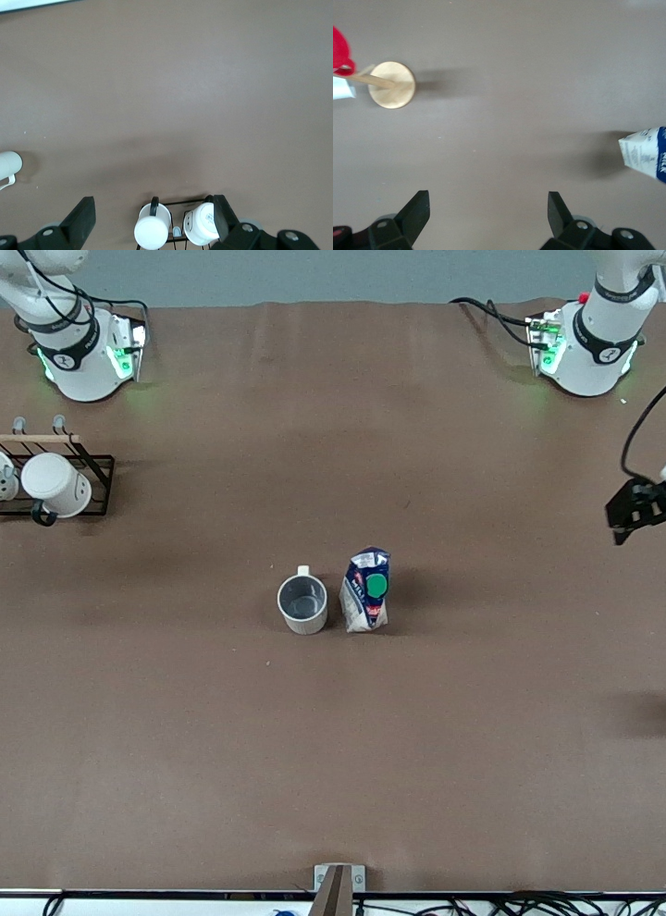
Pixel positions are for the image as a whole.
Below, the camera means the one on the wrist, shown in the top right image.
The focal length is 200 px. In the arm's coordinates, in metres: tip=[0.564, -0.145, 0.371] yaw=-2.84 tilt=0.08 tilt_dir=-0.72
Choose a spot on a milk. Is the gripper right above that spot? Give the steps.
Milk: at (648, 153)
Spot straight below the gripper: (503, 147)
Offset right in the picture ≈ 0.324 m
Offset up in the picture ≈ -0.010 m
Picture right, in the arm's axes = (cos(yaw), sin(yaw)) = (cos(-2.84), sin(-2.84)) = (-0.955, -0.297)
Picture up, in the arm's axes = (-sin(yaw), cos(yaw)) = (0.297, -0.955)
Move = offset right · picture right + offset up · picture up = 0.324 · (-0.955, -0.297) + (-0.010) · (0.297, -0.955) = (-0.312, -0.087) m
New position = tip + move = (0.564, -0.145) + (-0.312, -0.087) = (0.252, -0.232) m
Length of the move = √((-0.312)² + (-0.087)²) = 0.324 m
Lined up (within 0.02 m)? 0.324 ≥ 0.02, so no
